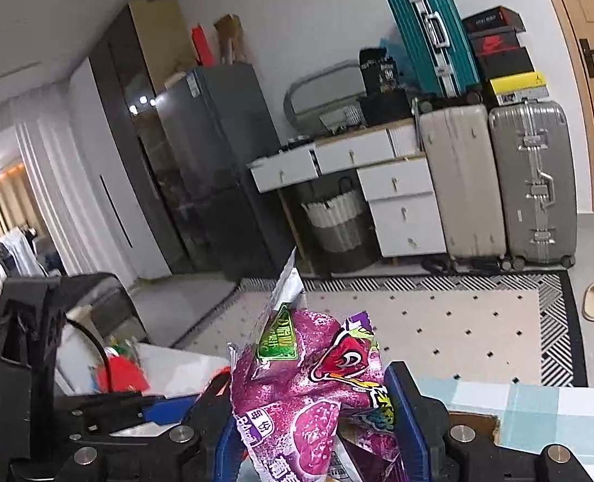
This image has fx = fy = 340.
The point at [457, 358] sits 4 ft from the camera.
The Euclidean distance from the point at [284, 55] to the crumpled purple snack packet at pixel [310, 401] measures 9 ft.
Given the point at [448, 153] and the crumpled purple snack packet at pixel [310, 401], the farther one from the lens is the point at [448, 153].
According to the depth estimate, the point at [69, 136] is 11 ft from the camera.
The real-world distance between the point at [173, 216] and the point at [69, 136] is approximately 6 ft.
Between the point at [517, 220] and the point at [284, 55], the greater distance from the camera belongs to the point at [284, 55].
